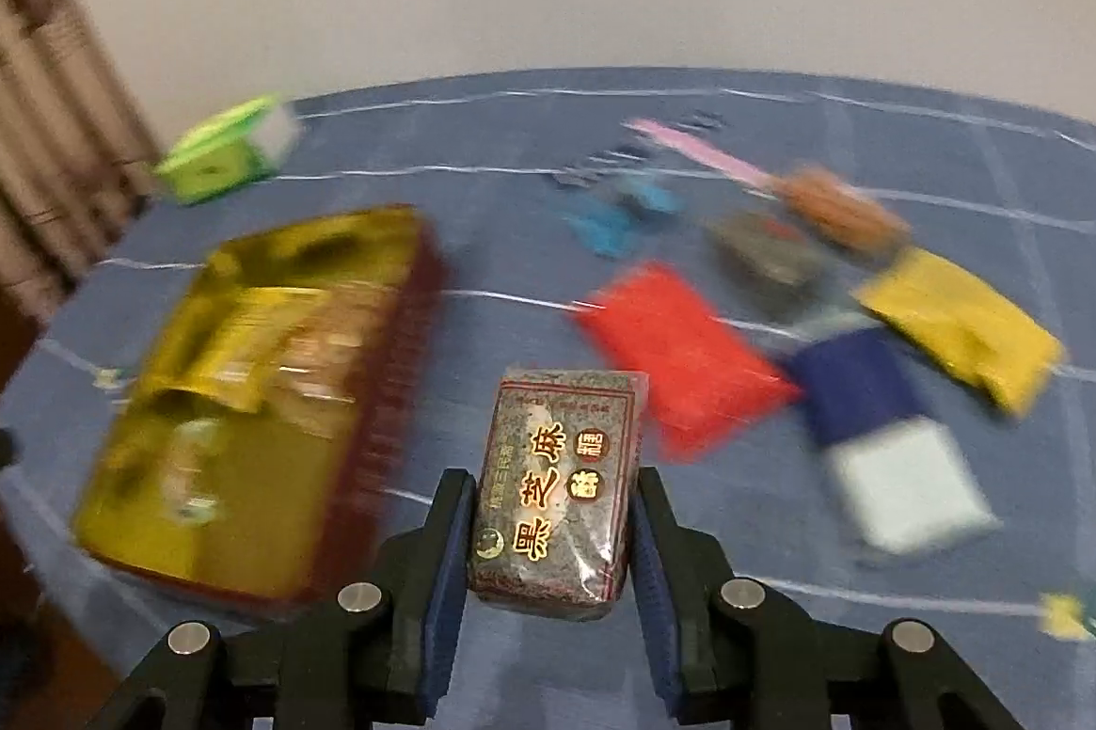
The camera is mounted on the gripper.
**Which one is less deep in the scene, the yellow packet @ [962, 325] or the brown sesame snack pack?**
The brown sesame snack pack.

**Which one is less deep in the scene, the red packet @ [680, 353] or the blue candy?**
The red packet.

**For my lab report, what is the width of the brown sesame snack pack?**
0.029m.

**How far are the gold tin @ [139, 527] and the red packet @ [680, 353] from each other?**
0.323m.

